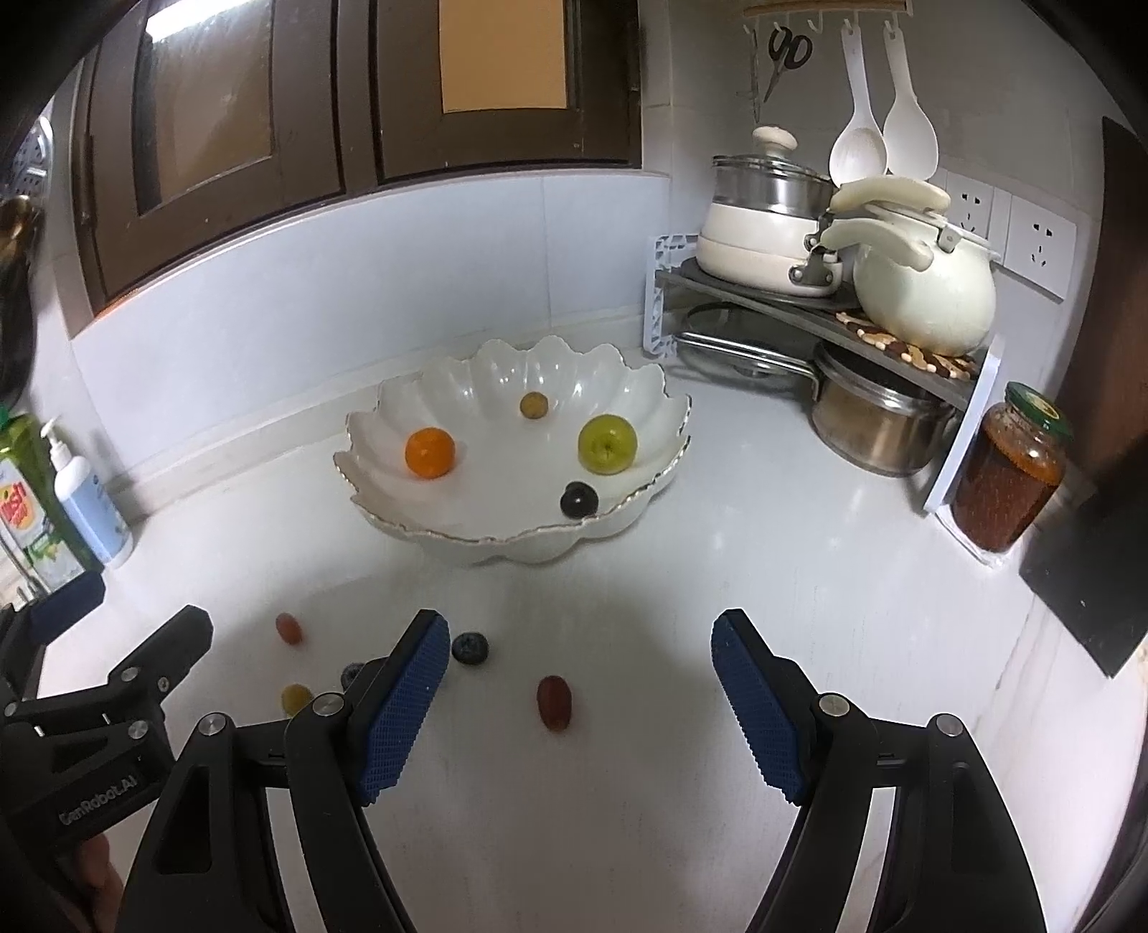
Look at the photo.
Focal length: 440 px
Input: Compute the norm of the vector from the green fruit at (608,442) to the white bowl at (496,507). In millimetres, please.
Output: 101
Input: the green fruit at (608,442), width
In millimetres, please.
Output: 47
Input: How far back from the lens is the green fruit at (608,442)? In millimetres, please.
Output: 342
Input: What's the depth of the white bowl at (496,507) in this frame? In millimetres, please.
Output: 343
